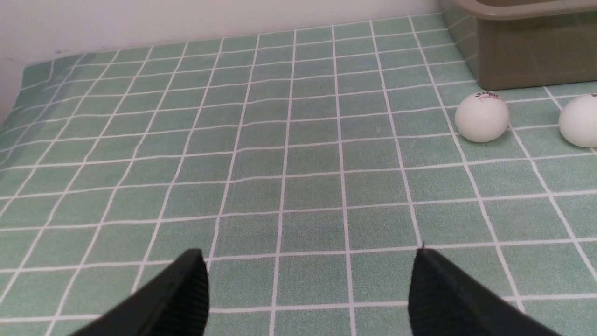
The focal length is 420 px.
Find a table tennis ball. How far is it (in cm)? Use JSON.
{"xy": [482, 119], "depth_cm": 32.6}
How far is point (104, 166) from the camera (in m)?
0.389
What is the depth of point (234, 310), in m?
0.264
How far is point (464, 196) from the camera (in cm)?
30.9
